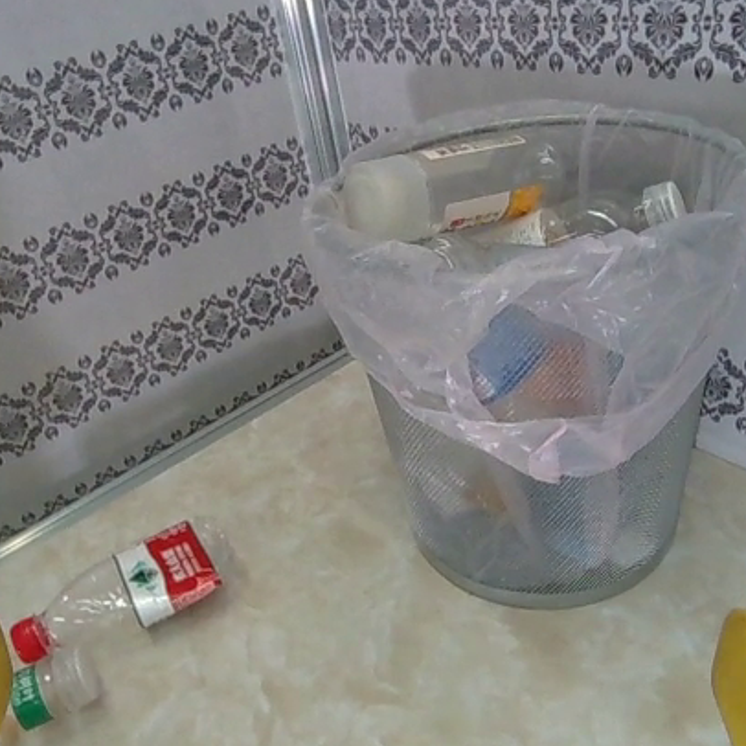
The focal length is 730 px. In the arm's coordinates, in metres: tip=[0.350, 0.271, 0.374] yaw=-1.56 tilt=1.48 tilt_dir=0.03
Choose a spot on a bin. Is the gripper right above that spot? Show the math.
Bin: pixel (542, 460)
Spot straight below the gripper: below the image
Gap right in the image ≈ 0.072 m
Gap up in the image ≈ 0.256 m
Image right, in the arm's axes = (cos(yaw), sin(yaw)) = (cos(-1.56), sin(-1.56)) = (0.011, -1.000)
Image up, in the arm's axes = (-sin(yaw), cos(yaw)) = (1.000, 0.011)
Move = gap right * image right + gap up * image up = 0.072 * (0.011, -1.000) + 0.256 * (1.000, 0.011) = (0.257, -0.069) m
Goal = tip + move = (0.350, 0.271) + (0.257, -0.069) = (0.607, 0.202) m
Distance to move = sqrt(0.257^2 + (-0.069)^2) = 0.266 m
Lined up (within 0.02 m)? 0.266 >= 0.02, so no
